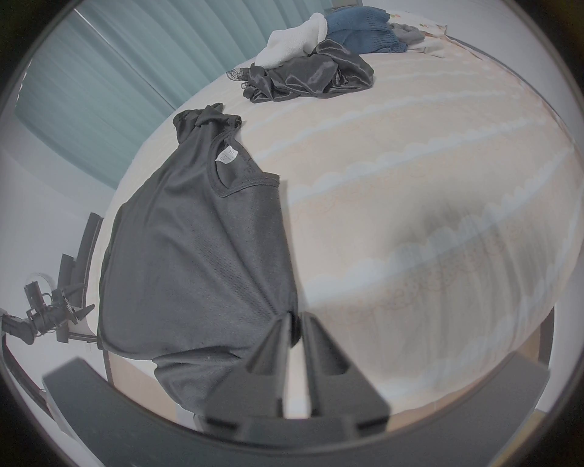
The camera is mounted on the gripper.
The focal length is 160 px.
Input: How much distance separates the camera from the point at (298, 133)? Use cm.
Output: 15.3 cm
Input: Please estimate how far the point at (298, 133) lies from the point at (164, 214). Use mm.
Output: 220 mm
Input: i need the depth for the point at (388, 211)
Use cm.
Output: 9.1 cm
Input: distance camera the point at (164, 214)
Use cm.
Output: 19.6 cm
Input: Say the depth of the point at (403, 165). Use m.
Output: 0.097 m
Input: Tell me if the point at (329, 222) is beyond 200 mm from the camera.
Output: no
